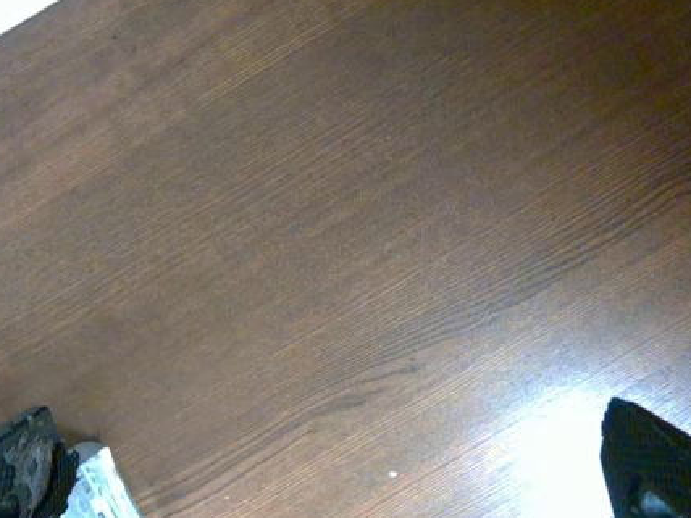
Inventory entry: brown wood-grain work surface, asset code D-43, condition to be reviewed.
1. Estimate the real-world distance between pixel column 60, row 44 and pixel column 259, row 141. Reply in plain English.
Estimated: 7.6 in.
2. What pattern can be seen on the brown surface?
The brown surface shows a wood-grain pattern of darker streaks running diagonally.
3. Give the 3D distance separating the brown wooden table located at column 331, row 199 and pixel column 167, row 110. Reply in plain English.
About 6.2 in.
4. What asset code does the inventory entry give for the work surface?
The asset code given is D-43.
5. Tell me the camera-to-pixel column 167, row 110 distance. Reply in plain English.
Roughly 16.8 in from the viewpoint.
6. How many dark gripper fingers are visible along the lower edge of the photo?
Two dark gripper fingers are visible.
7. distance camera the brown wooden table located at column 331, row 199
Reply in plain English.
I'd estimate 16.8 in.
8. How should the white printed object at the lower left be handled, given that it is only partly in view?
The camera should first be moved to bring the whole object into view, after which it should be grasped gently.
